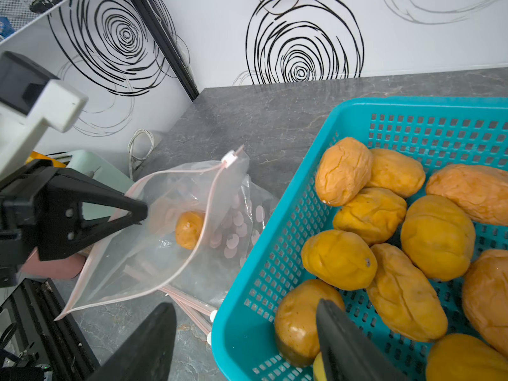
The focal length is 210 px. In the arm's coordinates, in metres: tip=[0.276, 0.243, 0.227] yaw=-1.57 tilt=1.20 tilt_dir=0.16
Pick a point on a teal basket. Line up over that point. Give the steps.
Teal basket: pixel (447, 130)
Spot straight below the gripper: (312, 353)
Offset right in the image ~ 0.203 m
Offset up in the image ~ 0.194 m
Image right, in the arm's axes = (cos(yaw), sin(yaw)) = (cos(-1.57), sin(-1.57)) = (0.001, -1.000)
Image up, in the arm's axes = (-sin(yaw), cos(yaw)) = (1.000, 0.001)
Move = offset right * image right + offset up * image up = 0.203 * (0.001, -1.000) + 0.194 * (1.000, 0.001) = (0.194, -0.203) m
Target = tip + move = (0.276, 0.243) + (0.194, -0.203) = (0.470, 0.040) m
Length of the move = sqrt(0.194**2 + (-0.203)**2) = 0.281 m
Already lined up (within 0.02 m)? 0.281 >= 0.02, so no
